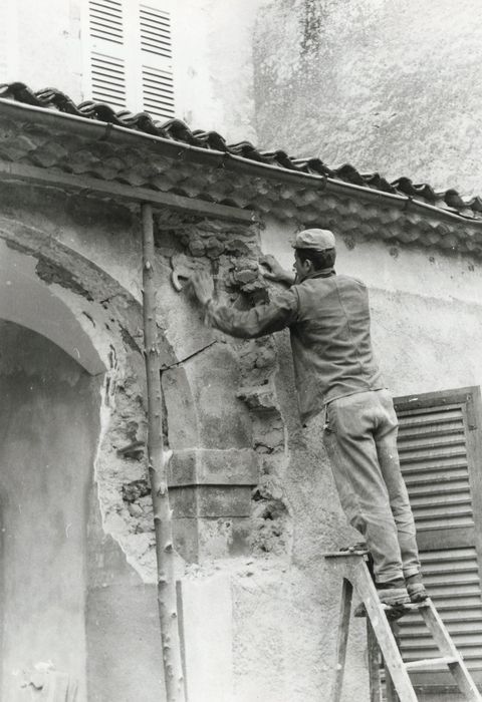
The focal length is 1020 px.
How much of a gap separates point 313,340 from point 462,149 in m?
4.02

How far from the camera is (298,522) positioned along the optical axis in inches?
225

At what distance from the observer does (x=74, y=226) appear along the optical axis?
5309mm

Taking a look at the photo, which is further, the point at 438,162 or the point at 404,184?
the point at 438,162

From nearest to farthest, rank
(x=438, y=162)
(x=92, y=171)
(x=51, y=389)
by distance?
(x=92, y=171) → (x=51, y=389) → (x=438, y=162)

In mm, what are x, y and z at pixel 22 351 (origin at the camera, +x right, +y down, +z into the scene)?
(-1385, 3, 6457)

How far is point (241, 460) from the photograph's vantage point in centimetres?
562

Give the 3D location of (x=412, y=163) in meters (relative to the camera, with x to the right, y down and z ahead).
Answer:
(1.51, -1.65, 8.96)

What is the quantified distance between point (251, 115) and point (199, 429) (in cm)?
546

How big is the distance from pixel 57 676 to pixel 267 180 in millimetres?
3037

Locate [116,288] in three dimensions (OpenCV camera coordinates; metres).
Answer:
(-0.66, -0.33, 5.41)

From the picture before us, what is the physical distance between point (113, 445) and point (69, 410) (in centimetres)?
51

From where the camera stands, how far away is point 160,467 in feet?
16.9

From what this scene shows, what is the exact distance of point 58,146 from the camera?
4949 mm

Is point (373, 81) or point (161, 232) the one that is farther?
point (373, 81)

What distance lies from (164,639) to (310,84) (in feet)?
21.1

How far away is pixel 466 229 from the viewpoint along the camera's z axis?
22.2 ft

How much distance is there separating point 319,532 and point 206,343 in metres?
1.25

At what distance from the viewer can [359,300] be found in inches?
213

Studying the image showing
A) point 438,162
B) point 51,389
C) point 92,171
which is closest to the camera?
point 92,171

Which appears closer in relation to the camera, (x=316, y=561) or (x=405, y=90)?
(x=316, y=561)

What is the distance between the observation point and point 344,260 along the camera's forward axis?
6.36 meters

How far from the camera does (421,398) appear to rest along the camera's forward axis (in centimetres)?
588
